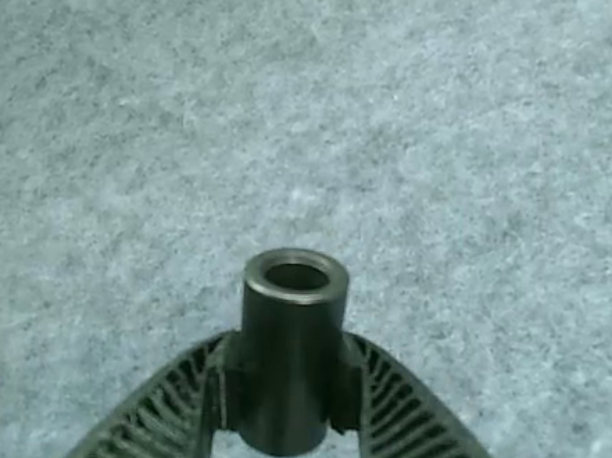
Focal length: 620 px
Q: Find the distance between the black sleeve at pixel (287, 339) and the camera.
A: 10.8 cm.
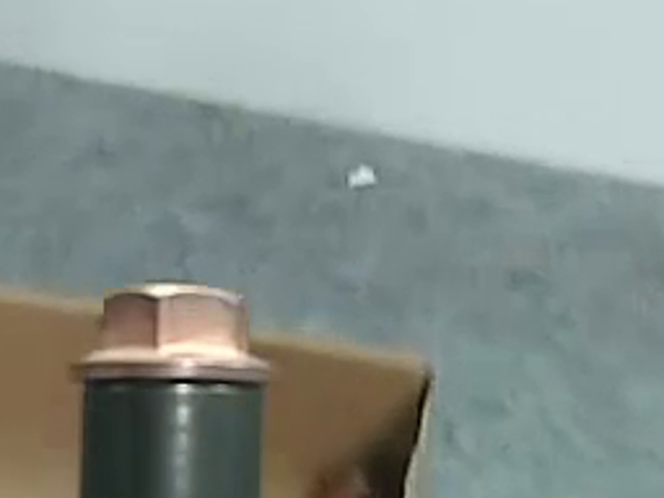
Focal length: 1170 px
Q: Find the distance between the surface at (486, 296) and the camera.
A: 40.1 cm.
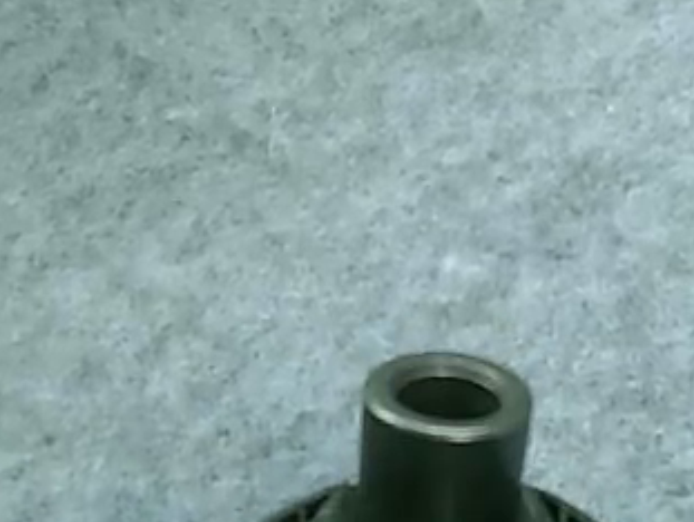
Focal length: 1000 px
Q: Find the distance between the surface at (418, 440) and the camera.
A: 10.5 cm.
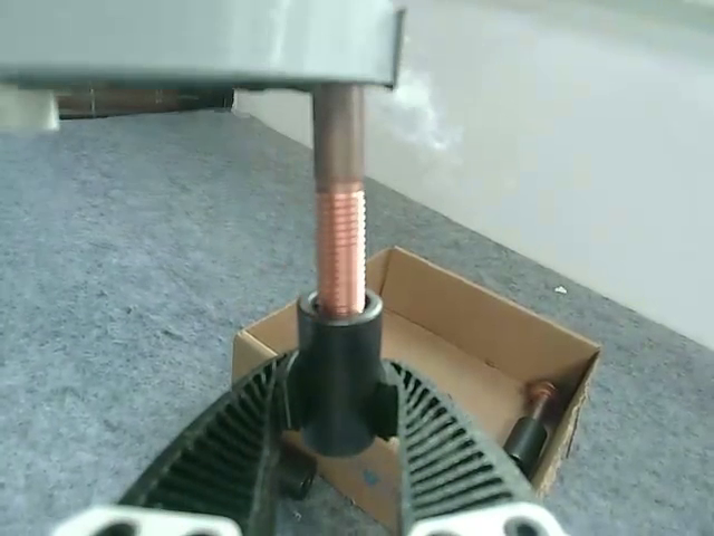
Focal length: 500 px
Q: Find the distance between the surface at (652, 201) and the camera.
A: 41.4 cm.
